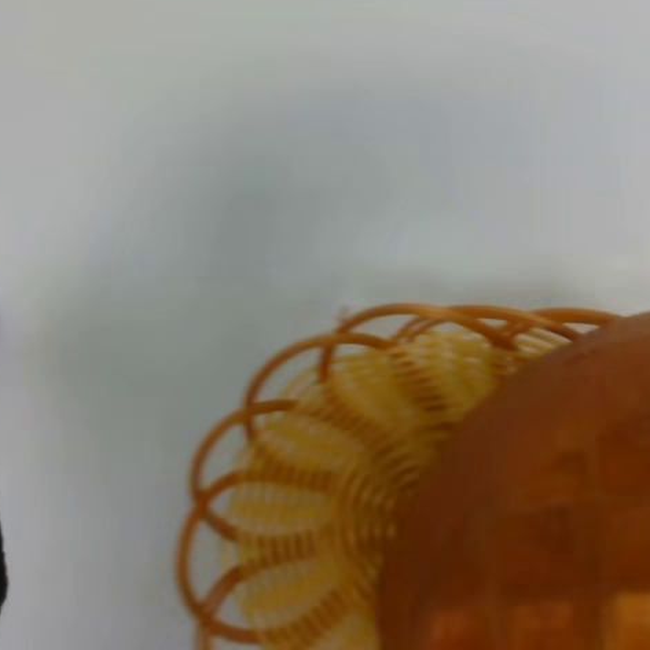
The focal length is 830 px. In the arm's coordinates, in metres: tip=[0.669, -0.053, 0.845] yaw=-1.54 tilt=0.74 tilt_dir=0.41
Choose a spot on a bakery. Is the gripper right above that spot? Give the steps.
Bakery: at (564, 499)
Where the gripper would land: (445, 549)
Gap right in the image ≈ 0.025 m
Gap up in the image ≈ 0.010 m
Image right, in the arm's axes = (cos(yaw), sin(yaw)) = (cos(-1.54), sin(-1.54)) = (0.031, -1.000)
Image up, in the arm's axes = (-sin(yaw), cos(yaw)) = (1.000, 0.031)
Move = gap right · image right + gap up · image up = 0.025 · (0.031, -1.000) + 0.010 · (1.000, 0.031) = (0.011, -0.025) m
Goal = tip + move = (0.669, -0.053) + (0.011, -0.025) = (0.680, -0.078) m
Distance to move = √(0.011² + (-0.025)²) = 0.027 m
Lined up (within 0.02 m)? 0.027 ≥ 0.02, so no
